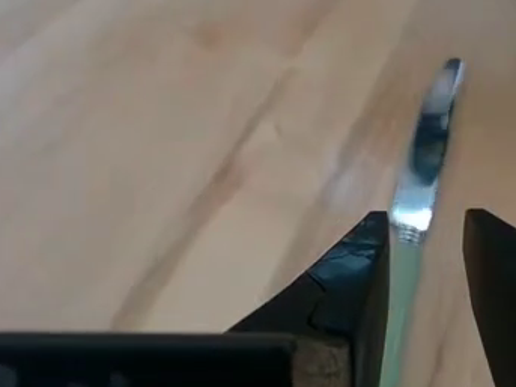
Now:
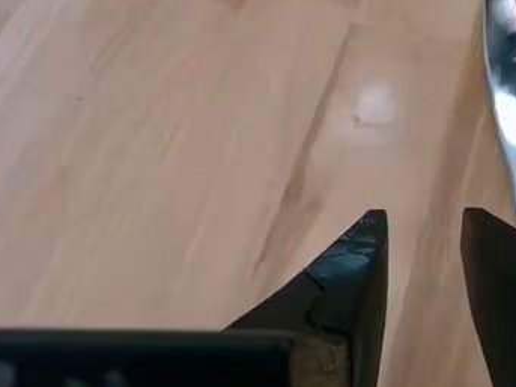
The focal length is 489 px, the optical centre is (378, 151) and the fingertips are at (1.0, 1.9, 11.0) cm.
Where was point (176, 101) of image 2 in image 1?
[146, 105]
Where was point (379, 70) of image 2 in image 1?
[303, 99]
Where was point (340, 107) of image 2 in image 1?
[269, 121]
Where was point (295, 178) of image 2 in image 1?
[224, 165]
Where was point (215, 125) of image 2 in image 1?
[173, 124]
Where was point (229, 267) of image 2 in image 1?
[160, 221]
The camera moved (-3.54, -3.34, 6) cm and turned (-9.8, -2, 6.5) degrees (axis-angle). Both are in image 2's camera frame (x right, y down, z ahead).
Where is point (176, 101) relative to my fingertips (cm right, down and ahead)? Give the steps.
Same point in image 1: (146, 105)
Lens distortion: small
Without the rotation = (146, 105) rotated by (9.8, 2, -6.5) degrees = (152, 46)
Shift in y = 46 - 101 = -55 px
Pixels from centre = 46 - 151 = -105 px
Depth = (focal length · move down - pixels from centre · move ahead) / shift = (489 · (-3.34) - (-105) · 6) / (-55) = (-1633.26 - (-630)) / (-55) = -1003.26 / (-55) = 18.2 cm
Right of the camera = (x - centre x) · depth / focal length = (176 - 378) · 18.2 / 489 = -7.5 cm
Down from the camera = (y - centre y) · depth / focal length = (101 - 151) · 18.2 / 489 = -1.9 cm
From the fingertips = (right, down, depth) - fingertips = (-7.5, -1.9, 18.2) - (1.0, 1.9, 11.0) = (-8.5, -3.8, 7.2) cm
Is that point where the fingertips would close? no
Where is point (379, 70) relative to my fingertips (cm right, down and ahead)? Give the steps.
Same point in image 1: (303, 99)
Lens distortion: small
Without the rotation = (303, 99) rotated by (9.8, 2, -6.5) degrees = (308, 21)
Shift in x = 308 - 379 = -71 px
Pixels from centre = 308 - 378 = -70 px
Depth = (focal length · move right - pixels from centre · move ahead) / shift = (489 · (-3.54) - (-70) · 6) / (-71) = (-1731.06 - (-420)) / (-71) = -1311.06 / (-71) = 18.5 cm
Right of the camera = (x - centre x) · depth / focal length = (379 - 378) · 18.5 / 489 = 0.0 cm
Down from the camera = (y - centre y) · depth / focal length = (70 - 151) · 18.5 / 489 = -3.1 cm
From the fingertips = (right, down, depth) - fingertips = (0.0, -3.1, 18.5) - (1.0, 1.9, 11.0) = (-1.0, -5.0, 7.5) cm
Is that point where the fingertips would close? no
